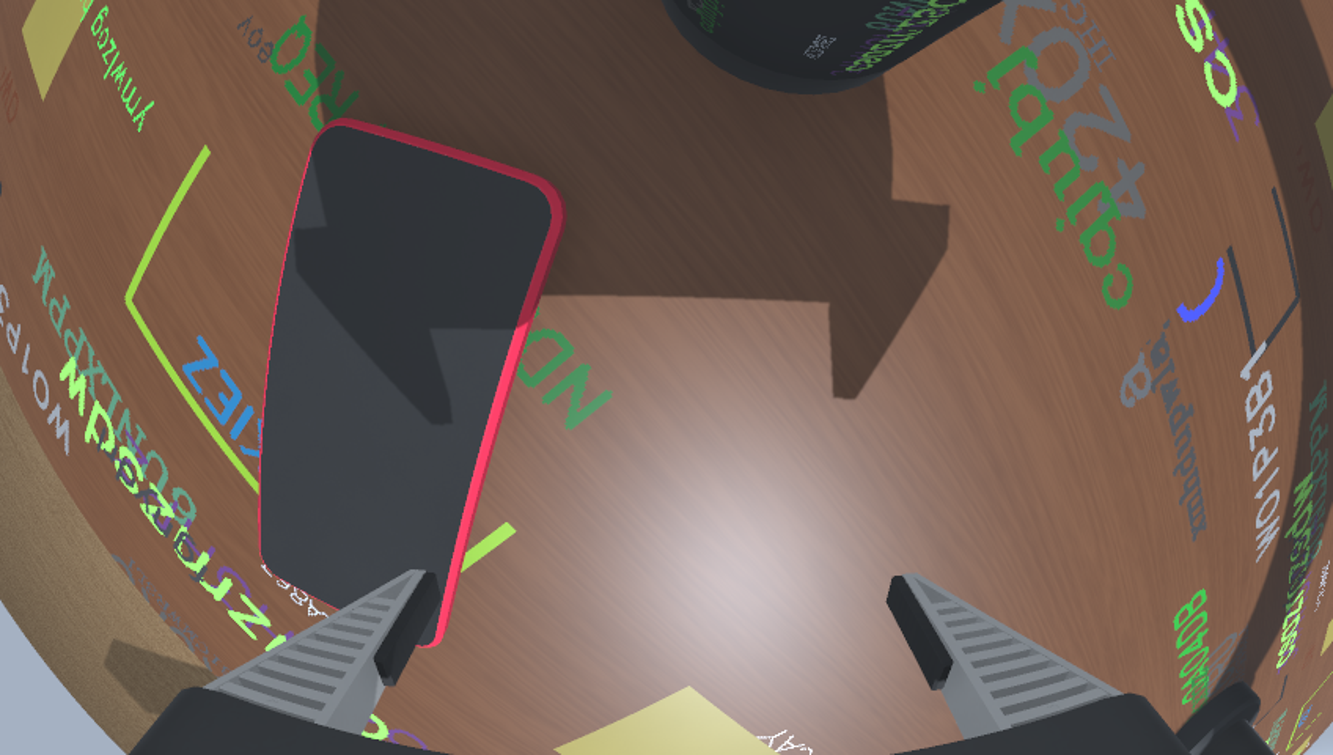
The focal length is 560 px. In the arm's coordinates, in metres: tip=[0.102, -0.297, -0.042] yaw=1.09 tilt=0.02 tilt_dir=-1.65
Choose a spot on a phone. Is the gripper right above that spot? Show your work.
Phone: pixel (393, 357)
Where the gripper would land: (667, 497)
Offset right in the picture: about -0.065 m
Offset up in the picture: about 0.038 m
Picture right, in the arm's axes = (cos(yaw), sin(yaw)) = (cos(1.09), sin(1.09)) = (0.462, 0.887)
Picture up, in the arm's axes = (-sin(yaw), cos(yaw)) = (-0.887, 0.462)
Move = offset right * picture right + offset up * picture up = -0.065 * (0.462, 0.887) + 0.038 * (-0.887, 0.462) = (-0.064, -0.040) m
New position = tip + move = (0.102, -0.297) + (-0.064, -0.040) = (0.038, -0.337) m
Length of the move = sqrt((-0.064)^2 + (-0.040)^2) = 0.075 m
Lined up (within 0.02 m)? 0.075 >= 0.02, so no
